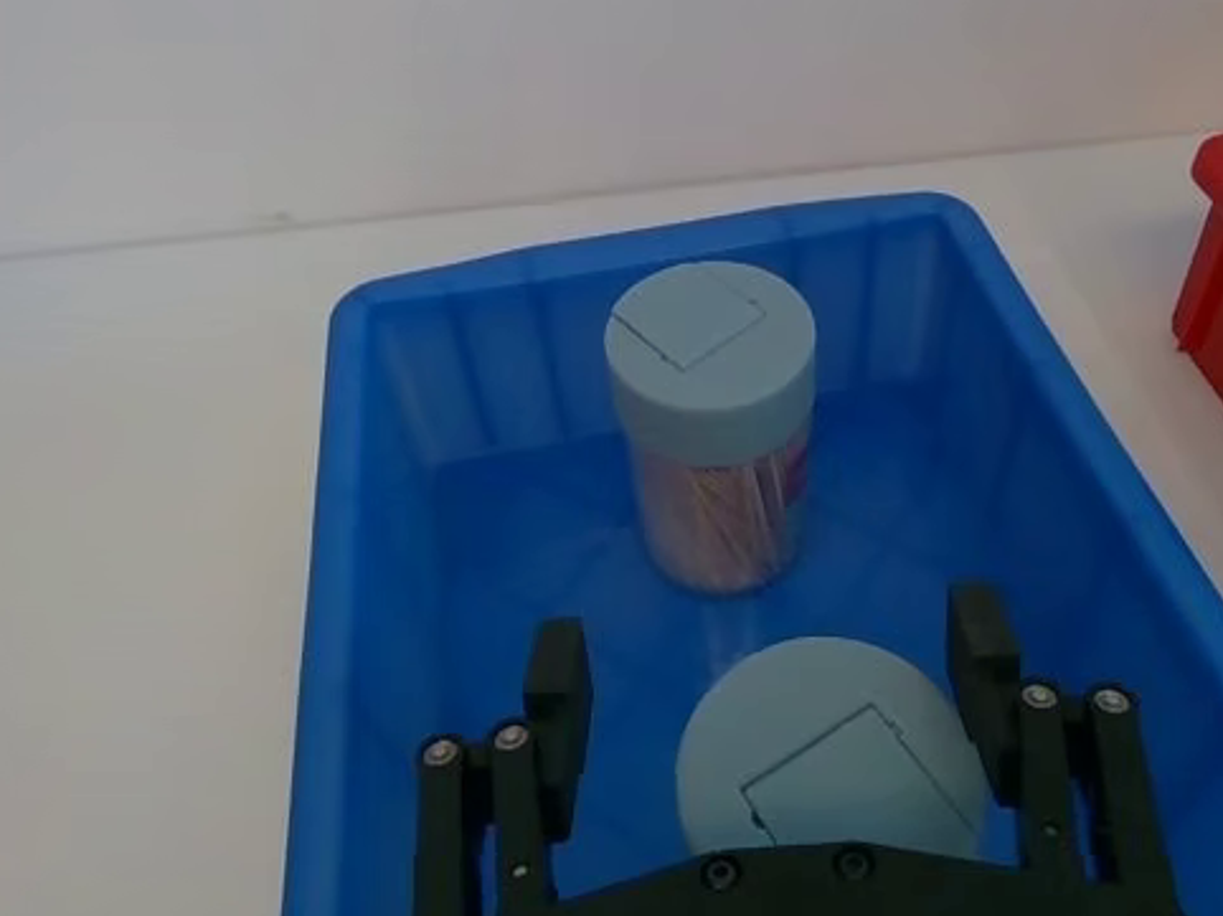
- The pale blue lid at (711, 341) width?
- A gripper closing on the pale blue lid at (711, 341) needs an opening of about 1.7 inches.
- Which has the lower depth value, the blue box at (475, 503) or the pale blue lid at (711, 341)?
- Of the pale blue lid at (711, 341) and the blue box at (475, 503), the one nearer the lens is the pale blue lid.
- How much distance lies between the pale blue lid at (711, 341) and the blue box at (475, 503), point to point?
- The actual distance between the pale blue lid at (711, 341) and the blue box at (475, 503) is close to 4.2 inches.
